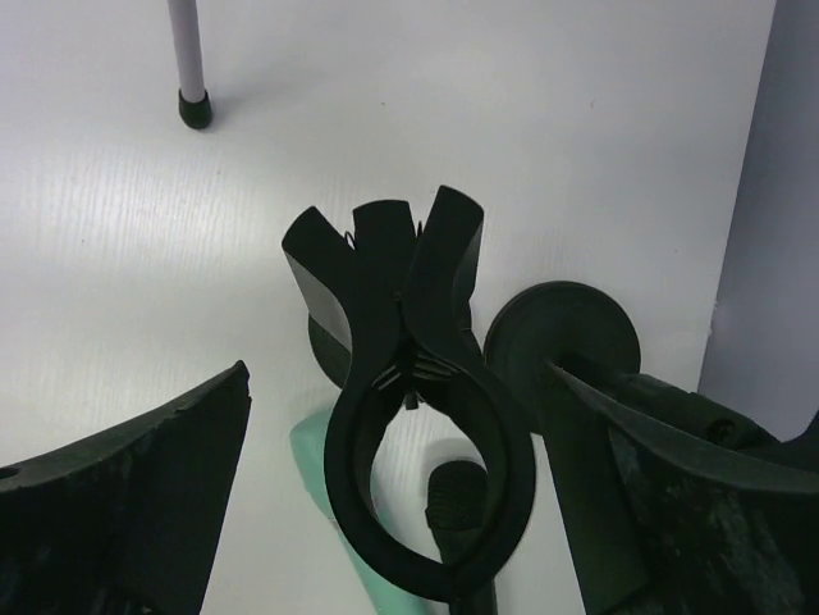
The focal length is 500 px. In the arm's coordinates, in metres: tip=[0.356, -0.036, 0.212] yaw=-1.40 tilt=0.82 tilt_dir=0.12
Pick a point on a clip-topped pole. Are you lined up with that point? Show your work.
Clip-topped pole: pixel (410, 386)
Going straight down, the gripper lands at: (392, 376)
Offset right in the picture ~ 0.004 m
Offset up in the picture ~ 0.000 m
Picture right, in the arm's axes = (cos(yaw), sin(yaw)) = (cos(-1.40), sin(-1.40)) = (0.170, -0.985)
Picture up, in the arm's axes = (-sin(yaw), cos(yaw)) = (0.985, 0.170)
Move = offset right * picture right + offset up * picture up = 0.004 * (0.170, -0.985) + 0.000 * (0.985, 0.170) = (0.001, -0.004) m
New position = tip + move = (0.356, -0.036) + (0.001, -0.004) = (0.357, -0.040) m
Distance to move = sqrt(0.001**2 + (-0.004)**2) = 0.004 m
Lined up (within 0.02 m)? 0.004 < 0.02, so yes
